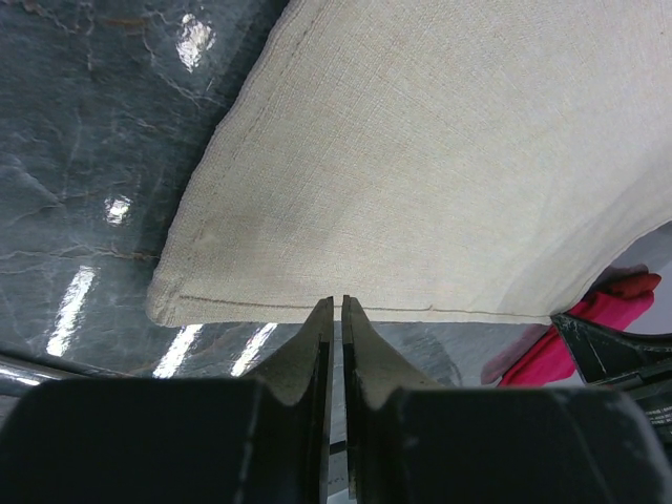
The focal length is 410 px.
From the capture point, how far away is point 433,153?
176 millimetres

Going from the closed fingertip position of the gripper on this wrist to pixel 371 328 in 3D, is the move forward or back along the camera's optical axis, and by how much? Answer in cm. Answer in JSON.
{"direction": "back", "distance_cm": 3.8}

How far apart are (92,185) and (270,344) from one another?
123 mm

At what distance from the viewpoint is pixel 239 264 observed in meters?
0.159

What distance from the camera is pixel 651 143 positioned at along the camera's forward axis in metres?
0.303

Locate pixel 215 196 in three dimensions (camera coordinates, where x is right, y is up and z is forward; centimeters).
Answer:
(-4.1, 1.8, 13.2)

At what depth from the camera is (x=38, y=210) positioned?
4.19 inches

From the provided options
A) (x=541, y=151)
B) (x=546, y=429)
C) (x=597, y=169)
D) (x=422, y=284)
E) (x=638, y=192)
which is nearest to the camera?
(x=546, y=429)

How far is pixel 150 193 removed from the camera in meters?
0.121

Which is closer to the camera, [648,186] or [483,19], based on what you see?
[483,19]

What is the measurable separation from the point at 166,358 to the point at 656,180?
42.8 cm

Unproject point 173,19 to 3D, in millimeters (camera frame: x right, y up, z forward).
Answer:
(-39, 54, 94)

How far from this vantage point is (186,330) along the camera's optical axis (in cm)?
16.9

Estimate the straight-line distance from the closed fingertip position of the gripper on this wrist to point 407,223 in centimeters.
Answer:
7.2

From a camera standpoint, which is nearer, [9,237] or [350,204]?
[9,237]

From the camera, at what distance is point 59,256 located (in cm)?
11.8

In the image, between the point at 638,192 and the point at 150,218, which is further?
the point at 638,192

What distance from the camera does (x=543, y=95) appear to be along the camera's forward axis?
0.626 ft

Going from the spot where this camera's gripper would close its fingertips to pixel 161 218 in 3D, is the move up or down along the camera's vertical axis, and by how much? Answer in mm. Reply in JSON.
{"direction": "up", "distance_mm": 29}

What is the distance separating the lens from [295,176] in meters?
0.145

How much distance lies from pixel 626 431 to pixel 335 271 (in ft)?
0.551

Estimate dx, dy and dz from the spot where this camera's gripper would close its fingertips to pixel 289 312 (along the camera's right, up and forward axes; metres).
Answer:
(-0.024, -0.010, 0.049)

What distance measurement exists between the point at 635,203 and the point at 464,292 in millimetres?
219

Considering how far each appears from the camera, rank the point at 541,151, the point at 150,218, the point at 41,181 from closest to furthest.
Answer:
the point at 41,181, the point at 150,218, the point at 541,151

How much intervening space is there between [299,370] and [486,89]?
5.58 inches

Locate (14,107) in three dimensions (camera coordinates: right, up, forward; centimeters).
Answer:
(-7.2, 3.2, 9.0)

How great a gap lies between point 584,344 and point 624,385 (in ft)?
0.174
